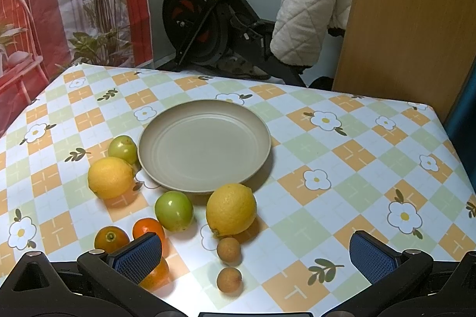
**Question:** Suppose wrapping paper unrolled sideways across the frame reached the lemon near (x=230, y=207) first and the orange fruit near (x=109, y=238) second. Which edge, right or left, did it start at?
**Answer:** Right

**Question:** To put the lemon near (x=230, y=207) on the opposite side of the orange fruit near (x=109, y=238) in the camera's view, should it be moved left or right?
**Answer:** Left

